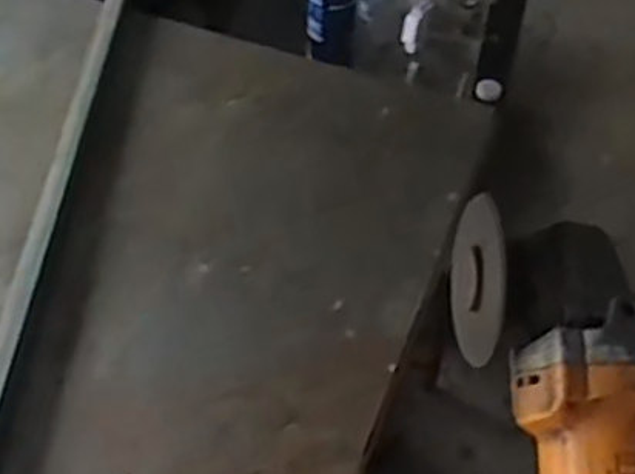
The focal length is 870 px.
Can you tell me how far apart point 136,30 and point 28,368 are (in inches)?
16.65

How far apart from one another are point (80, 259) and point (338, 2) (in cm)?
53.4

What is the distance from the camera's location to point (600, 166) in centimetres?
186.2

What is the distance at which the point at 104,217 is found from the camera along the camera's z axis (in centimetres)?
82.5

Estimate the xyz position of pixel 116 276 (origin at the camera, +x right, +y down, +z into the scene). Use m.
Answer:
(-0.181, 0.035, 0.784)

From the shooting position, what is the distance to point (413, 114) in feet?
3.009

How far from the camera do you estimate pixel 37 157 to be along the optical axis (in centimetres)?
85.2

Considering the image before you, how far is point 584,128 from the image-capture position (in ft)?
6.556

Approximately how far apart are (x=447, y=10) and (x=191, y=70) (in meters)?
0.321

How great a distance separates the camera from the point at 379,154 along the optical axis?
879mm

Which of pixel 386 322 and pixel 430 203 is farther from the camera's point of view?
pixel 430 203

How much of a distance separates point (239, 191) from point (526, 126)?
1355 millimetres

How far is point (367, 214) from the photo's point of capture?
0.831 m

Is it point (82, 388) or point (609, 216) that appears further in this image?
point (609, 216)

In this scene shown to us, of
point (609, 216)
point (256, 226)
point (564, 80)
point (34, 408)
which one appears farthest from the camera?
point (564, 80)

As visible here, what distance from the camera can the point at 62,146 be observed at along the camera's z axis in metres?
0.858

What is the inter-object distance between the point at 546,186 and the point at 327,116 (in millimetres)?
1074

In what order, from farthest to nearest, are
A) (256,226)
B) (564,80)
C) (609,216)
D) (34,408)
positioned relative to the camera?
(564,80)
(609,216)
(256,226)
(34,408)

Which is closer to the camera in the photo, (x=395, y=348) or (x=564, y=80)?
(x=395, y=348)

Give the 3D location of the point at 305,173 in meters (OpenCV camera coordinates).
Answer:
(-0.011, -0.063, 0.856)

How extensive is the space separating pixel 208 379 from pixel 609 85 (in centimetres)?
178.2

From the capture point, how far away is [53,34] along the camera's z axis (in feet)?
3.284

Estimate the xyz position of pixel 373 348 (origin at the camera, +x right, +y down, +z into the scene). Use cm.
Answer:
(4.8, 9.5, 74.0)
